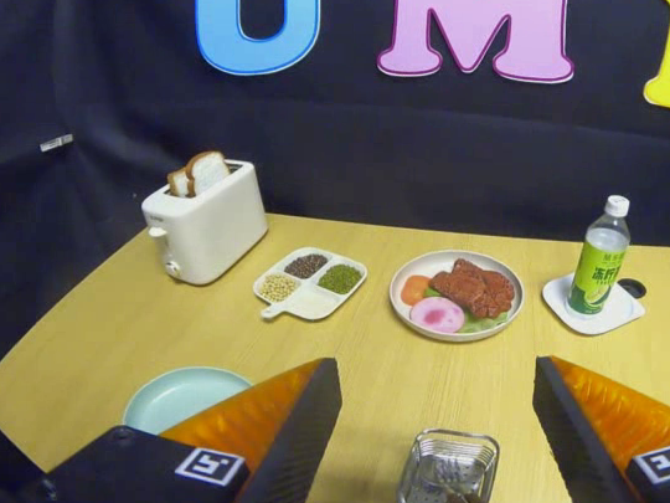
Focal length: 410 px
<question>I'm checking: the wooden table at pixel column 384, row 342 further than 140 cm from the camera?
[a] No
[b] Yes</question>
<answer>[a] No</answer>
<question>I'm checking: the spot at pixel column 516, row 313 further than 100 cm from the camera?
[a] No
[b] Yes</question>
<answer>[a] No</answer>
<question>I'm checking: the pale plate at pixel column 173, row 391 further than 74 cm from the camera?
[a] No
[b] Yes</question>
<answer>[a] No</answer>
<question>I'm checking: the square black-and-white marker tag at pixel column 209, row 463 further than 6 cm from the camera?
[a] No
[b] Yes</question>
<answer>[b] Yes</answer>
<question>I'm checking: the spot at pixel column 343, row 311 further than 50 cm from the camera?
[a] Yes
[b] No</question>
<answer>[a] Yes</answer>
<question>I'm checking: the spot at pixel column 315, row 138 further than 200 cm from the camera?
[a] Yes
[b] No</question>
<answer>[b] No</answer>
